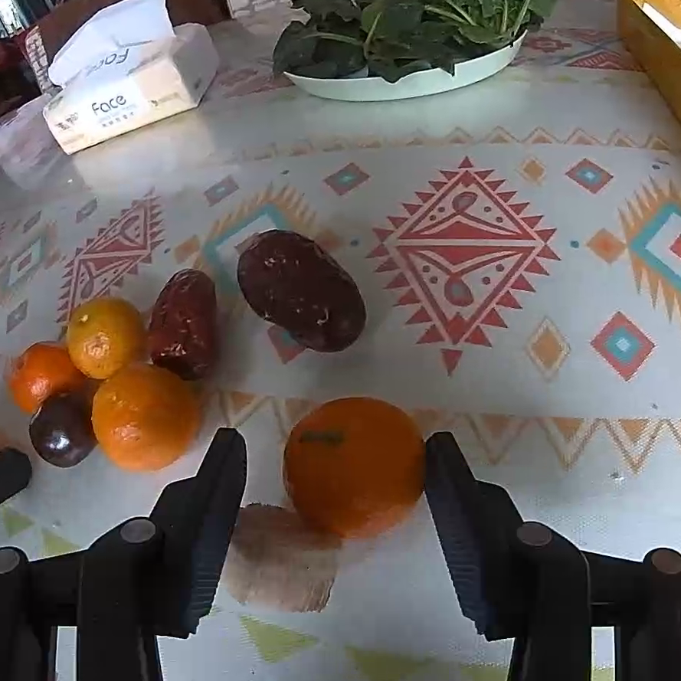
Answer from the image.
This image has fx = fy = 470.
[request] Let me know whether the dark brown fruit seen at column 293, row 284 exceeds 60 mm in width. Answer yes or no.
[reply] no
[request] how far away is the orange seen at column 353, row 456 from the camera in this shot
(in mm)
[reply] 109 mm
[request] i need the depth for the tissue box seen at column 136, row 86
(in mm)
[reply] 305 mm
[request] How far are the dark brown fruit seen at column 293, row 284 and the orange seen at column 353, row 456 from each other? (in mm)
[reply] 58 mm
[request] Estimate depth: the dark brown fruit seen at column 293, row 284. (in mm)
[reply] 144 mm
